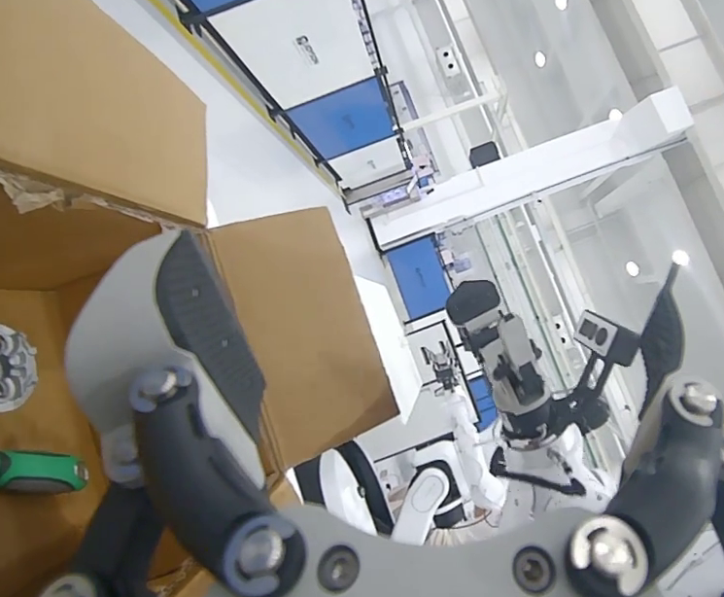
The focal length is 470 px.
[request] Which one is more in the foreground, pixel (x=455, y=143) or pixel (x=19, y=256)?
A. pixel (x=19, y=256) B. pixel (x=455, y=143)
[reply] A
[request] distance from camera to pixel (x=638, y=276)?
A. 3594 cm B. 1122 cm C. 627 cm D. 2008 cm
[reply] C
[request] From where the camera sits, does pixel (x=500, y=228) lie nearer than pixel (x=26, y=91)?
A. No B. Yes
[reply] A
[request] More than 1100 cm between the camera and pixel (x=317, y=124)?
A. Yes B. No
[reply] B
[request] Find the depth of pixel (x=220, y=18).
A. 183 cm B. 116 cm C. 288 cm D. 74 cm
[reply] C
[request] What is the Euclidean distance between pixel (x=19, y=256) and pixel (x=317, y=124)?
A. 430 cm B. 198 cm C. 2026 cm D. 933 cm
[reply] A
[request] Between pixel (x=638, y=276) and pixel (x=26, y=91), how far is it?
A. 734 cm B. 171 cm C. 355 cm
[reply] A
